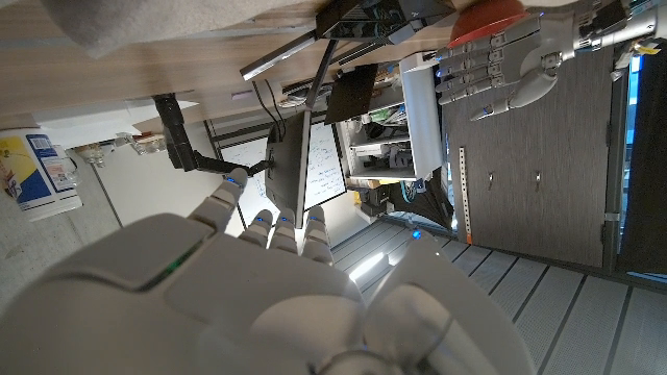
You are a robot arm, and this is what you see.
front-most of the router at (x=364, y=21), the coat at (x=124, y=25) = The coat
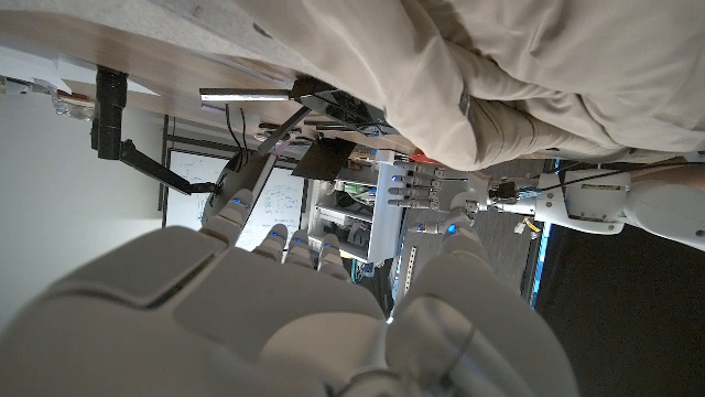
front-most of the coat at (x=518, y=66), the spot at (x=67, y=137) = The coat at (x=518, y=66)
